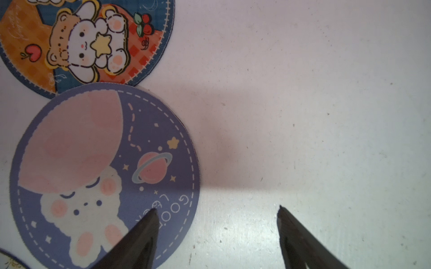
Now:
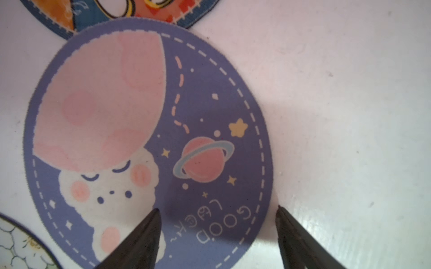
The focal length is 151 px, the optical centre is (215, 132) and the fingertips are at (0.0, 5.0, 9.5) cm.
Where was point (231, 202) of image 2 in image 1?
[174, 194]
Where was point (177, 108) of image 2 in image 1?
[132, 135]
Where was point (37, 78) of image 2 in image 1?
[25, 127]
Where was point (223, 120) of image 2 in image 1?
[163, 139]
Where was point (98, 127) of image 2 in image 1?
[74, 156]
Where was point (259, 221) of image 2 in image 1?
[194, 204]
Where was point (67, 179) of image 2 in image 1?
[48, 200]
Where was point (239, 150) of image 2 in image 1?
[175, 157]
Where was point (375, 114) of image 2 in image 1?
[252, 123]
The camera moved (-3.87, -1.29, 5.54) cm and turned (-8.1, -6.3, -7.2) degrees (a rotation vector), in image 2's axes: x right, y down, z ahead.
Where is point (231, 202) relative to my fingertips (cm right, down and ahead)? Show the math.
Match in image 1: (174, 194)
Lens distortion: small
Corrected for the turn = (174, 194) rotated by (8.1, 6.3, 7.2) degrees = (187, 165)
Shift in x = 187 − 231 = -44 px
Pixels from centre = 187 − 215 = -28 px
Depth = (focal length × move right − pixels from centre × move ahead) ÷ shift = (151 × (-3.87) − (-28) × 5.54) ÷ (-44) = (-584.37 − (-155.12)) ÷ (-44) = -429.25 ÷ (-44) = 9.8 cm
Right of the camera ≈ 1.0 cm
Down from the camera ≈ 4.2 cm
From the fingertips = (right, down, depth) − fingertips = (1.0, 4.2, 9.8) − (0.0, 5.0, 9.5) = (1.0, -0.8, 0.3) cm
Is that point where the fingertips would close? maybe
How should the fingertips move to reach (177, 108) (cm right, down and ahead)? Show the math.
Match in image 1: (132, 135)
Lens distortion: small
Corrected for the turn = (132, 135) rotated by (8.1, 6.3, 7.2) degrees = (153, 105)
Shift in x = 153 − 177 = -24 px
Pixels from centre = 153 − 215 = -62 px
Depth = (focal length × move right − pixels from centre × move ahead) ÷ shift = (151 × (-3.87) − (-62) × 5.54) ÷ (-24) = (-584.37 − (-343.48)) ÷ (-24) = -240.89 ÷ (-24) = 10.0 cm
Right of the camera = (x − centre x) × depth ÷ focal length = (177 − 215) × 10.0 ÷ 151 = -2.5 cm
Down from the camera = (y − centre y) × depth ÷ focal length = (108 − 132) × 10.0 ÷ 151 = -1.6 cm
From the fingertips = (right, down, depth) − fingertips = (-2.5, -1.6, 10.0) − (0.0, 5.0, 9.5) = (-2.5, -6.6, 0.5) cm
Is that point where the fingertips would close? no
